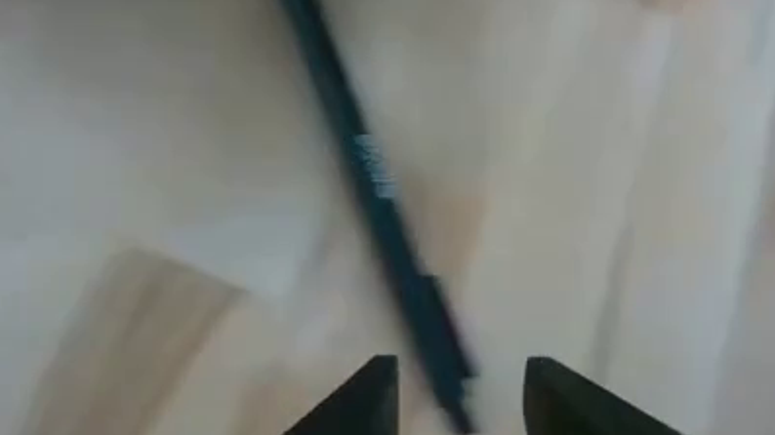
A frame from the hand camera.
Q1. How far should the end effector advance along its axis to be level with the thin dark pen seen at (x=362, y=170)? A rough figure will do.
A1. 72 millimeters

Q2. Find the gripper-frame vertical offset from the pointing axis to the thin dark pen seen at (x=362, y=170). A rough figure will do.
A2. Up 24 millimeters

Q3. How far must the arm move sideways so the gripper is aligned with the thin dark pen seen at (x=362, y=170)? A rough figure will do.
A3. Left 22 millimeters

